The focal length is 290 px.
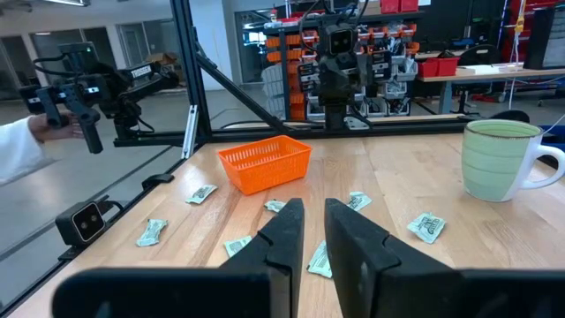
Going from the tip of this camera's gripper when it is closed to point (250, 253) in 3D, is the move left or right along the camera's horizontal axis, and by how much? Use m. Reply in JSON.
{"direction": "left", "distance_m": 0.018}

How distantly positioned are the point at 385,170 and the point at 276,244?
1.665ft

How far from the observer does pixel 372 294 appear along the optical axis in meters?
0.062

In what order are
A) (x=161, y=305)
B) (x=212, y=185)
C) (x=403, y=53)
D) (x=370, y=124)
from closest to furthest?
1. (x=161, y=305)
2. (x=212, y=185)
3. (x=370, y=124)
4. (x=403, y=53)

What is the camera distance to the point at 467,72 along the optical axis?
213.8cm

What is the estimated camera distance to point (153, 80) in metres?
0.740

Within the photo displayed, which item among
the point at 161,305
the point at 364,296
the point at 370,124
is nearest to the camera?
the point at 161,305

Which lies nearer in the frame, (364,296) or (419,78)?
(364,296)

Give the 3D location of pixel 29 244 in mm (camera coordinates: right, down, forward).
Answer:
(-1612, 527, 1795)

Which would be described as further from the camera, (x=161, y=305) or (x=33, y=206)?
(x=33, y=206)

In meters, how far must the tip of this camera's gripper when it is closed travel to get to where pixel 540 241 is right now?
0.373

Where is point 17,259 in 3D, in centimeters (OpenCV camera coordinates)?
(-155.5, 57.3, 165.4)

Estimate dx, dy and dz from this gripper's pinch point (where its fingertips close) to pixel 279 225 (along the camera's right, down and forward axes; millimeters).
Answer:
(-12, 0, -29)

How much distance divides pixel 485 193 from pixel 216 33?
4934 millimetres

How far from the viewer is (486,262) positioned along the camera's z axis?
12.12 inches

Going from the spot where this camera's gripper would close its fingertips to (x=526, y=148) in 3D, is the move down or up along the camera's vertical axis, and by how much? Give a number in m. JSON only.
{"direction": "up", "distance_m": 0.034}

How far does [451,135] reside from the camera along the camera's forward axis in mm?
683

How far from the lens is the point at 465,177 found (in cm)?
42.8

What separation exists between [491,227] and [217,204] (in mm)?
390

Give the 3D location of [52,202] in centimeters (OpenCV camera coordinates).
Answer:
(-185.8, 33.6, 227.2)

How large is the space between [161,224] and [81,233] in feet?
0.328

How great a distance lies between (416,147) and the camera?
636 mm

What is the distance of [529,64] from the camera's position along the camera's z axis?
6.671ft

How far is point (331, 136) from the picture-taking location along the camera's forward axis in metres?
0.737

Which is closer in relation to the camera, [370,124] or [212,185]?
[212,185]

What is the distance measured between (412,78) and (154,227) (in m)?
2.117

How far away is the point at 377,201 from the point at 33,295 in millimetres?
448
